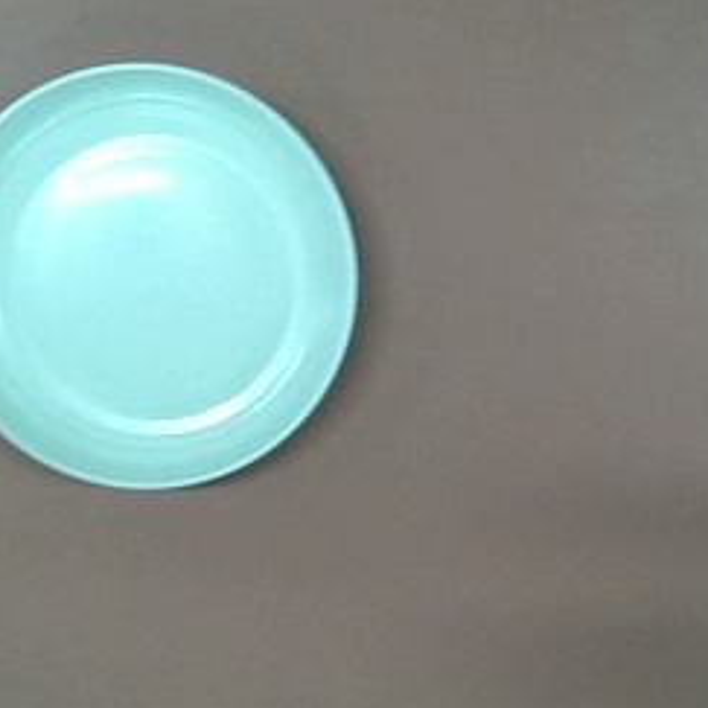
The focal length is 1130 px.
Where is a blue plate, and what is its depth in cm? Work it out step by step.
Pixel: (141, 234)
Edge pixels: (142, 65), (142, 488)
Apparent size = 488 - 65 = 423 px
True size ≈ 19.9 cm
Depth = focal length * true size / apparent size = 1130 * 19.9 / 423 = 53.2 cm
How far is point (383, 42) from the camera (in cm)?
54.1
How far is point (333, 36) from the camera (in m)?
0.540
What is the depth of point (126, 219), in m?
0.544
